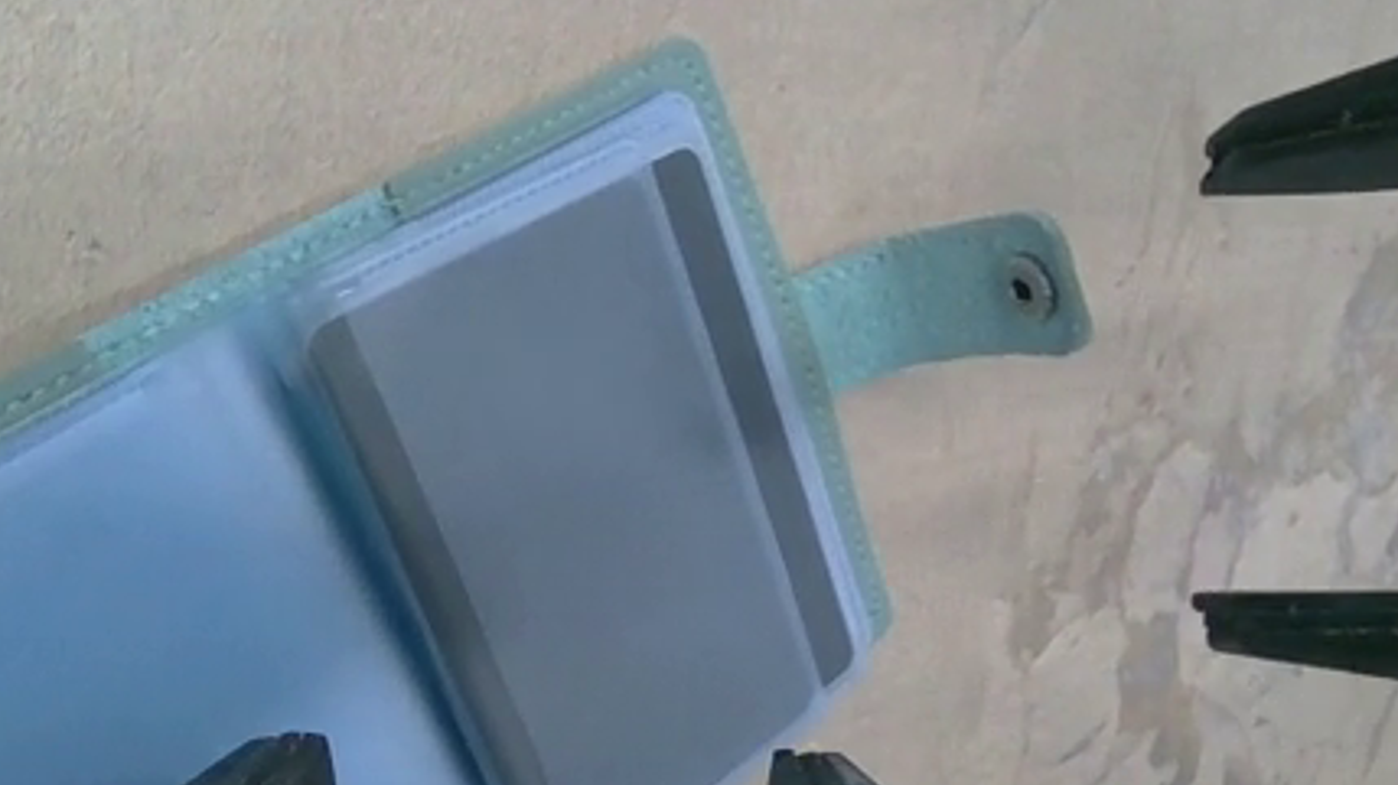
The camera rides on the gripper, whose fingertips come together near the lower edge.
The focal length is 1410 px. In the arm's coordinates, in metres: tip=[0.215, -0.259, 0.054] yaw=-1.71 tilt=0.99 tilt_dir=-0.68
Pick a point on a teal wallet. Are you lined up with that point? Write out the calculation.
Teal wallet: pixel (412, 493)
Spot straight below the gripper: (373, 723)
Error right in the image ~ 0.002 m
Error up in the image ~ 0.030 m
Image right, in the arm's axes = (cos(yaw), sin(yaw)) = (cos(-1.71), sin(-1.71)) = (-0.139, -0.990)
Image up, in the arm's axes = (-sin(yaw), cos(yaw)) = (0.990, -0.139)
Move = error right * image right + error up * image up = 0.002 * (-0.139, -0.990) + 0.030 * (0.990, -0.139) = (0.029, -0.006) m
Target = tip + move = (0.215, -0.259) + (0.029, -0.006) = (0.244, -0.265) m
Distance to move = sqrt(0.029**2 + (-0.006)**2) = 0.030 m
Lined up (within 0.02 m)? 0.030 >= 0.02, so no
